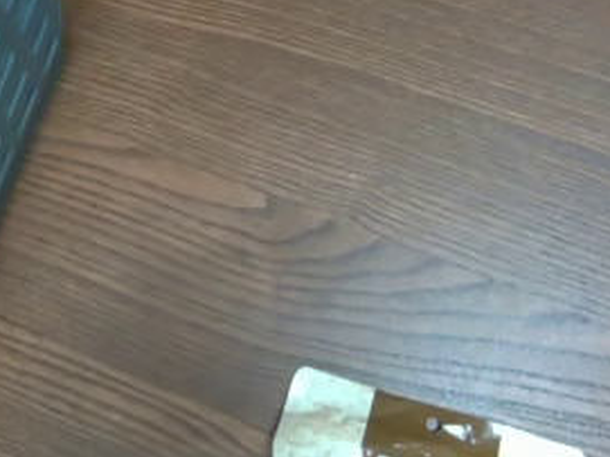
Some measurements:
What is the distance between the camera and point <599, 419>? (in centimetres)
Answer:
39.5 centimetres.
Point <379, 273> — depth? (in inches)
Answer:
16.2 inches.
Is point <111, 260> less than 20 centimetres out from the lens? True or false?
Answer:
False.
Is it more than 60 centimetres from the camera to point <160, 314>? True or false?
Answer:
False.
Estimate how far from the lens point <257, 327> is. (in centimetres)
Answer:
40.3 centimetres.
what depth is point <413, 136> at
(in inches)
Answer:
16.9 inches.
